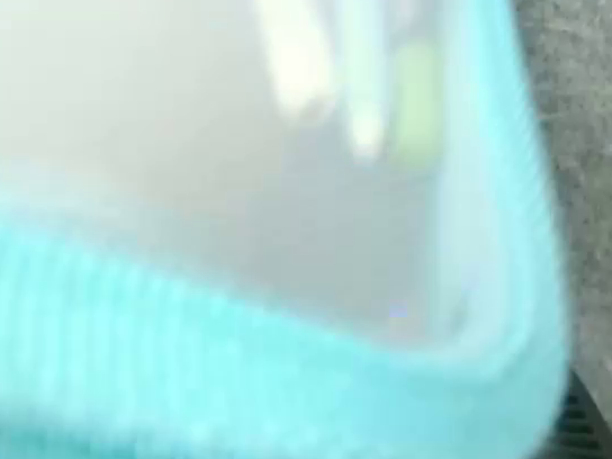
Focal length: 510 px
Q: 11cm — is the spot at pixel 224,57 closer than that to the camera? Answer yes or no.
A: No.
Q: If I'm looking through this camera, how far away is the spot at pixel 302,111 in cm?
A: 16.3cm.
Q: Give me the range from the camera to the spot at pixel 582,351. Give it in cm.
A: 14.8cm.
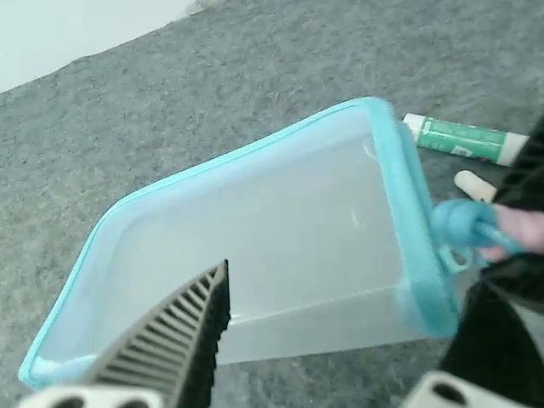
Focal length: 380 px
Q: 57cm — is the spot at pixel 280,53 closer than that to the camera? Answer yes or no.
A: Yes.
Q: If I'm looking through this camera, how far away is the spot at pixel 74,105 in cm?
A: 35.8cm.
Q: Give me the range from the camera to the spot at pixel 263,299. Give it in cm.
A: 19.9cm.
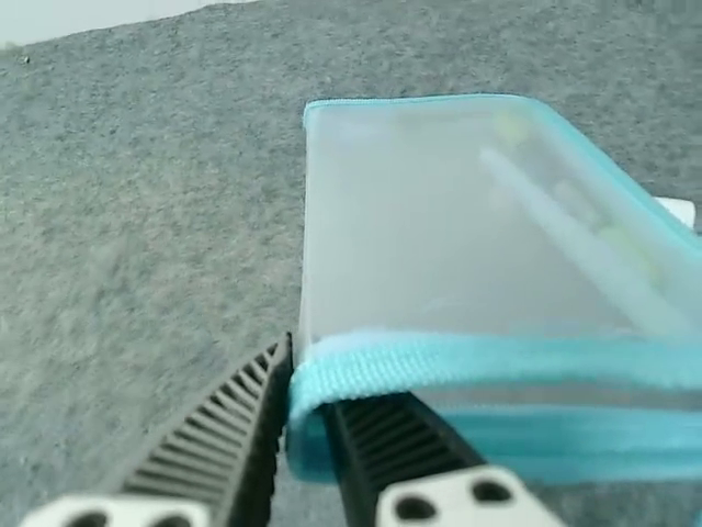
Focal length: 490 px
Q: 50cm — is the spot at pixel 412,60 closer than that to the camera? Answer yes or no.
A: Yes.
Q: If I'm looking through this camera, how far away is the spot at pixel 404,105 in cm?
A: 26.8cm.
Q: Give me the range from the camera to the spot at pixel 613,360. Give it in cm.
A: 12.3cm.
